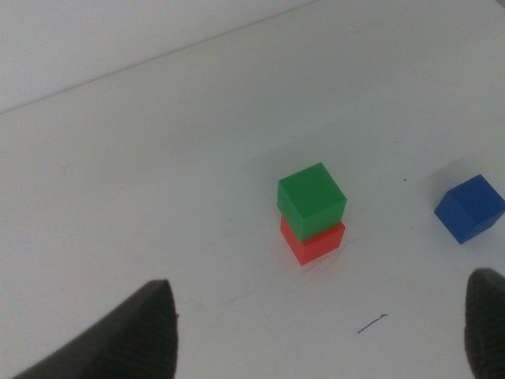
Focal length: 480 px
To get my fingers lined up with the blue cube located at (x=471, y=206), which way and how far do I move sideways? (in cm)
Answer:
Right 17.4 centimeters
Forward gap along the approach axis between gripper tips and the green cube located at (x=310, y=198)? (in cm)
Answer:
Approximately 31.3 centimeters
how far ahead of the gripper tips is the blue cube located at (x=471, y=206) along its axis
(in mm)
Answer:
Approximately 375 millimeters
